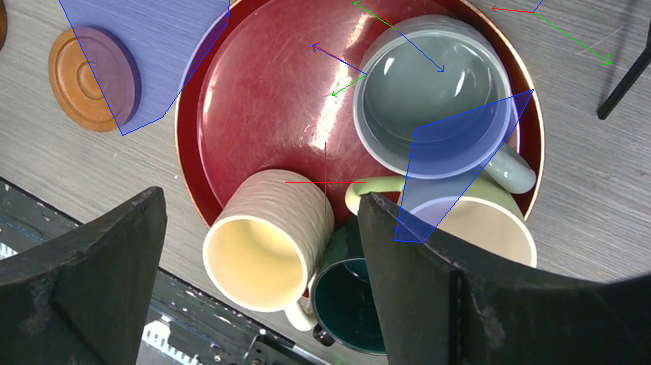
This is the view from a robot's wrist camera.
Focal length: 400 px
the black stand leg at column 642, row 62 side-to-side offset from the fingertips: right by 0.230 metres
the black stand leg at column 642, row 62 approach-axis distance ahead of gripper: 0.112 metres
